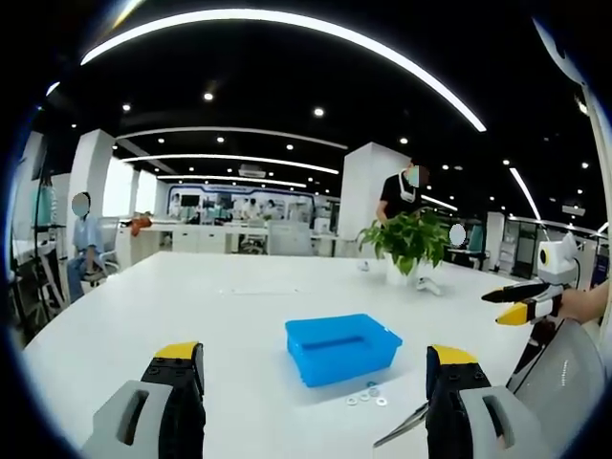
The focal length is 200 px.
Prompt: Under 20 centimeters from the camera, the point at (x=484, y=318)?
Response: no

Prompt: Check: the point at (x=219, y=316) nearer than 50 centimeters to camera?
Response: yes

Prompt: depth from camera for the point at (x=311, y=358)
Report lengths in cm.
Response: The point at (x=311, y=358) sits 30.3 centimeters from the camera.

Prompt: Give me the range from the camera to the point at (x=154, y=246). Report lengths in cm.
Response: The range from the camera to the point at (x=154, y=246) is 226.8 centimeters.

